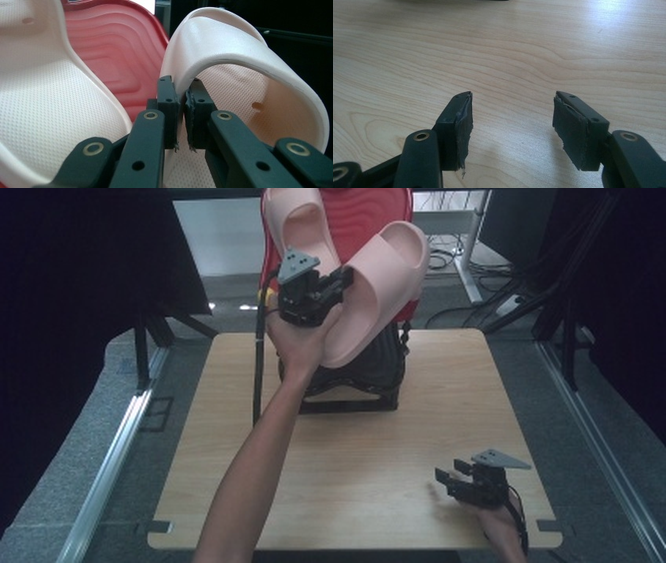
What's the camera depth reading for the table near (509, 51)? About 17.7 cm.
I want to know how far point (479, 55) is from the camera. About 18.1 cm.
How far does point (621, 142) lie from the point of view of this shot? About 6.2 cm.
